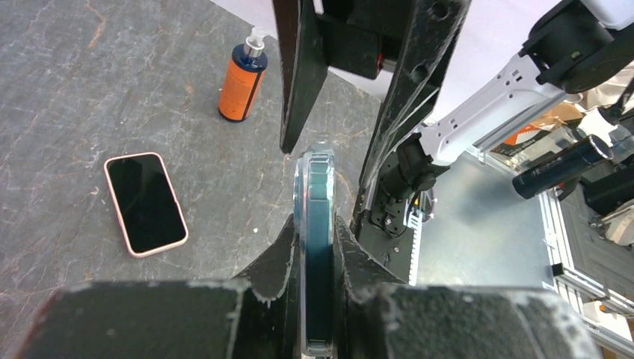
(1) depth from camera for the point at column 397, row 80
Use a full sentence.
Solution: The point at column 397, row 80 lies at roughly 176 mm from the camera.
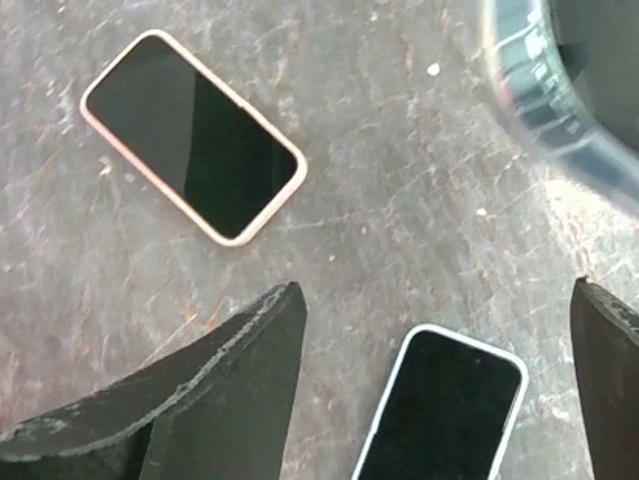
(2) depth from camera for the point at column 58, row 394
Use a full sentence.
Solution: The point at column 58, row 394 lies at roughly 458 mm from the camera.
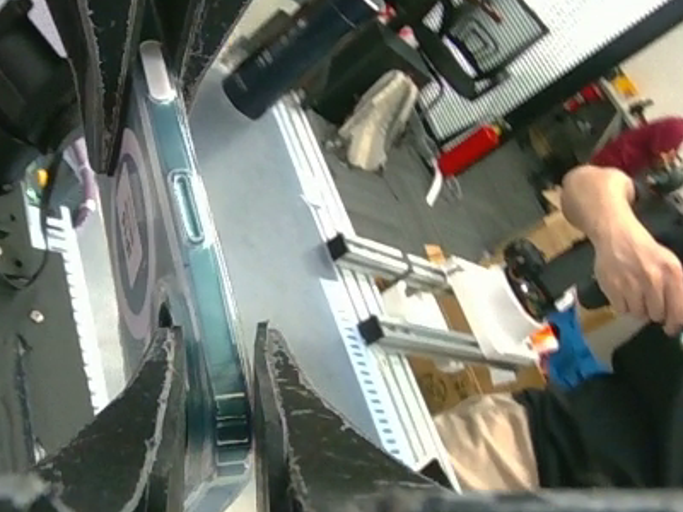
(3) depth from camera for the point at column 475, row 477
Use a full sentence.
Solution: The point at column 475, row 477 lies at roughly 1094 mm from the camera.
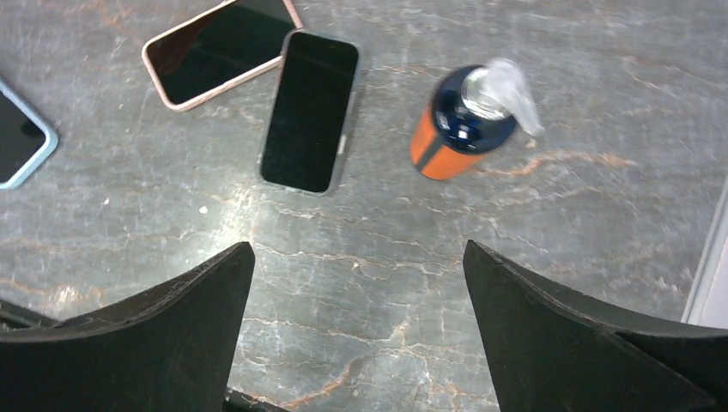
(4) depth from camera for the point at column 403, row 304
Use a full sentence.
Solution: The point at column 403, row 304 lies at roughly 352 mm from the camera.
